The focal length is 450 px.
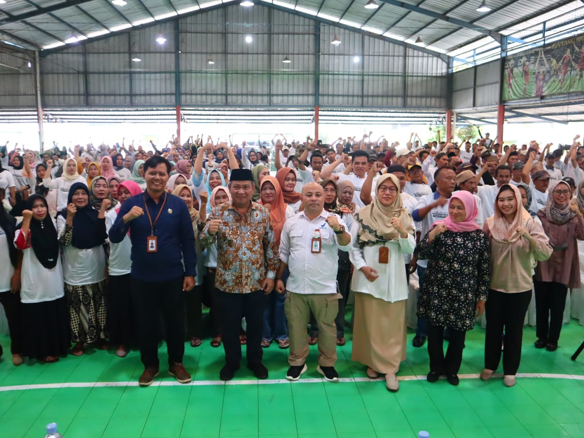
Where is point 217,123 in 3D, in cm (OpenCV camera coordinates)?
(-354, -452, 2116)

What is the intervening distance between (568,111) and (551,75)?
1.35 metres

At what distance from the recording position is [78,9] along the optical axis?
1586 centimetres

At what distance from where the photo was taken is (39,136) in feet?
62.5

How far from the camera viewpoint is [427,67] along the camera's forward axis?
20.6m

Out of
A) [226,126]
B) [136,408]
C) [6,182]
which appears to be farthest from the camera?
[226,126]

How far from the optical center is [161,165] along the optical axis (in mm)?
3268

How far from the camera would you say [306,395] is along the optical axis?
3338mm

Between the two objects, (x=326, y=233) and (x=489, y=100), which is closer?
(x=326, y=233)

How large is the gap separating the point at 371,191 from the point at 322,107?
1649 centimetres

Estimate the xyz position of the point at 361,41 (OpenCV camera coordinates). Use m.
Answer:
(3.08, -7.92, 20.06)

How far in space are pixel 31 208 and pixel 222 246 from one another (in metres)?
1.57

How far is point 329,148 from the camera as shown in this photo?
390 inches

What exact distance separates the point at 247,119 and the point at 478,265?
1874 cm

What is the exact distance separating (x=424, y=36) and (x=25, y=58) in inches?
660

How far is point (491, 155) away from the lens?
210 inches

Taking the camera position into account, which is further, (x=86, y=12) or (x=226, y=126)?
(x=226, y=126)

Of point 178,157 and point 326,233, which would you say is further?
point 178,157

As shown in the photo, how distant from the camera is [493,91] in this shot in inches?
696

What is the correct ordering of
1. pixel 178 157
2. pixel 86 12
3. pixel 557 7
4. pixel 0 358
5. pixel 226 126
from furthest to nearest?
pixel 226 126, pixel 86 12, pixel 557 7, pixel 178 157, pixel 0 358

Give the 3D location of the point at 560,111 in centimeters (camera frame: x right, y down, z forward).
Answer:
(896, -359, 1514)

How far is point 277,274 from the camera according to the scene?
3.52m

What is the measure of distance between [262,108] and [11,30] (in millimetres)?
10046
